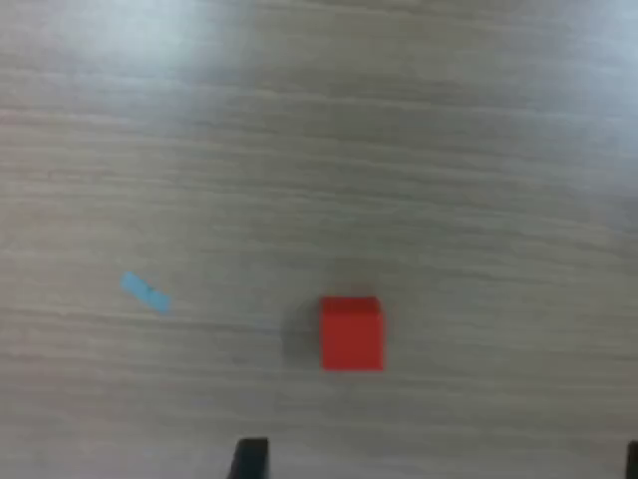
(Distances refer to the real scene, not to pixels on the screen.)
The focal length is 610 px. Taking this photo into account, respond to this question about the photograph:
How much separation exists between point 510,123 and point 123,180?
0.169 meters

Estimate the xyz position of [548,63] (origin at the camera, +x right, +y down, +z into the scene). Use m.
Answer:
(0.097, -0.075, 0.260)

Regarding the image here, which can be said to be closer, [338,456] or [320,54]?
[320,54]

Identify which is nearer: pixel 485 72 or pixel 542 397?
pixel 485 72

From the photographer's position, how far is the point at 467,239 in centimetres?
27.1

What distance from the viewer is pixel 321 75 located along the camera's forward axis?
0.259 m

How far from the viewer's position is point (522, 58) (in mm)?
259

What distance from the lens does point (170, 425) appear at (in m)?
0.283

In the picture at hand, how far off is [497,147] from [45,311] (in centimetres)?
21.2

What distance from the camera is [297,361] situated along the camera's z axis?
27.9 cm

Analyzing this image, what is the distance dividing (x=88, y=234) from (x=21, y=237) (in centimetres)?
2.9

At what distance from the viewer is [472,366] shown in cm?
28.1

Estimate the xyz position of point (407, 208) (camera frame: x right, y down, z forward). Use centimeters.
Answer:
(3.9, -1.5, 26.9)

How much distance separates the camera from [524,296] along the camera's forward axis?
0.276 meters

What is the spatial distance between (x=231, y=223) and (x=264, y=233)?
1.5 centimetres

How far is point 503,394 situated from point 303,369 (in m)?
0.093

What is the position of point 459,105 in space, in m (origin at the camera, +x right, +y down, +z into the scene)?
(0.060, -0.058, 0.262)

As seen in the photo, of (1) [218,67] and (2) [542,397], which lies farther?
(2) [542,397]

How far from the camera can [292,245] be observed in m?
0.270

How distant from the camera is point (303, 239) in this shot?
0.885ft

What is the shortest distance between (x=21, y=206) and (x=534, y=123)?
0.224 m
